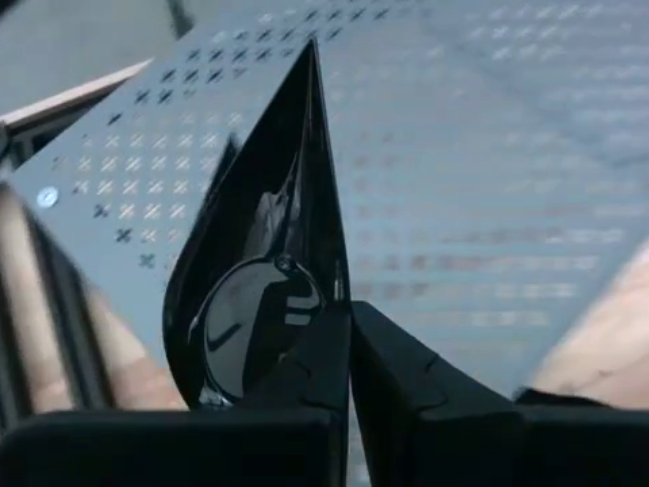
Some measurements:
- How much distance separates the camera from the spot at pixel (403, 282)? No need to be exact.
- Roughly 18 centimeters from the viewpoint.
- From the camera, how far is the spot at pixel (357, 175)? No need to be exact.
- Maybe 19 centimeters.
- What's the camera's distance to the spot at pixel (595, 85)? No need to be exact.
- That's 21 centimeters.
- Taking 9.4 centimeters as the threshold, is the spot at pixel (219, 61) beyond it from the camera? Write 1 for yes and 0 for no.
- 1
